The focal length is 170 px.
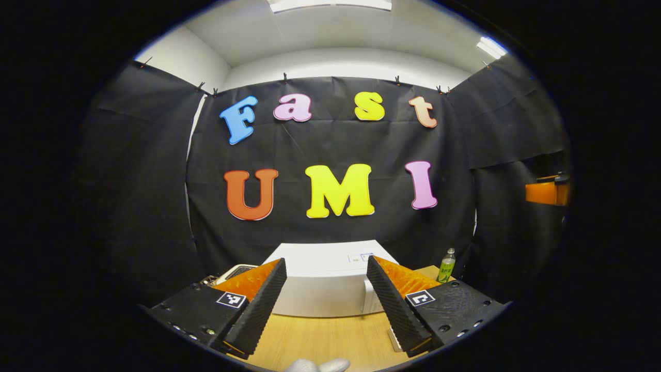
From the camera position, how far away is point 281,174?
81.3cm

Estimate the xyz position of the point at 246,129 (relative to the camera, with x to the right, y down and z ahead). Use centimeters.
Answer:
(-47.1, -38.2, 80.3)

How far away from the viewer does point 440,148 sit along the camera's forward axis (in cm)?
80.9

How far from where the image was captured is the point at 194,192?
0.685 meters

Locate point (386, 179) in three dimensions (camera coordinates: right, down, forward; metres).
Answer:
(0.299, -0.053, 0.828)

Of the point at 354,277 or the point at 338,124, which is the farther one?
the point at 338,124

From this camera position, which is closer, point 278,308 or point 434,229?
point 278,308

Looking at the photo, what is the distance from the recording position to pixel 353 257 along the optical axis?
46.1 cm

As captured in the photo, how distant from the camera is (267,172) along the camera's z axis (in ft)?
2.629

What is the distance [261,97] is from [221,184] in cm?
64.2

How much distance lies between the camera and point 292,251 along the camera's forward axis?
0.518 m

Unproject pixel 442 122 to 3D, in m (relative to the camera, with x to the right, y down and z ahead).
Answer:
(0.765, -0.508, 0.837)

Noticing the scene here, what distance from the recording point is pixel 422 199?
79.0 centimetres

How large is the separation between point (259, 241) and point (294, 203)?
0.291 metres

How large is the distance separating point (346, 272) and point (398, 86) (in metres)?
1.272

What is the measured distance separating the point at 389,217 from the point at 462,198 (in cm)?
51.0

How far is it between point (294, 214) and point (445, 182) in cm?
87.7

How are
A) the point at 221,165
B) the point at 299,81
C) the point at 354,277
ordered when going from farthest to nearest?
the point at 299,81 > the point at 221,165 > the point at 354,277

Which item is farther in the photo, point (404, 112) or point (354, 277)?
point (404, 112)

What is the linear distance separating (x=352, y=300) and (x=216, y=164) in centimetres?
94.1

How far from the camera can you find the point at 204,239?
68.8 cm

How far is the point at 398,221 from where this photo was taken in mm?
790

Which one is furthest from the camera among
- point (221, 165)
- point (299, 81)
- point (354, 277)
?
point (299, 81)
